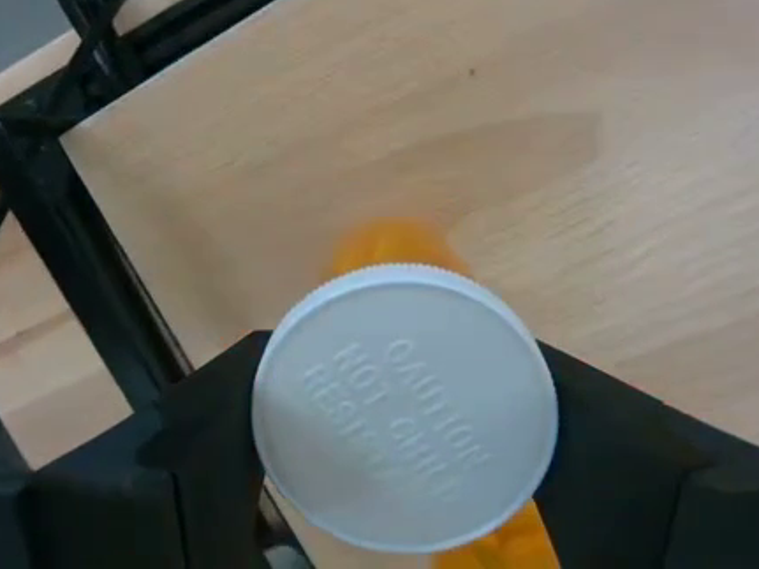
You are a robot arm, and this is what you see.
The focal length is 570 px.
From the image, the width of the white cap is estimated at four centimetres.
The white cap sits eight centimetres from the camera.
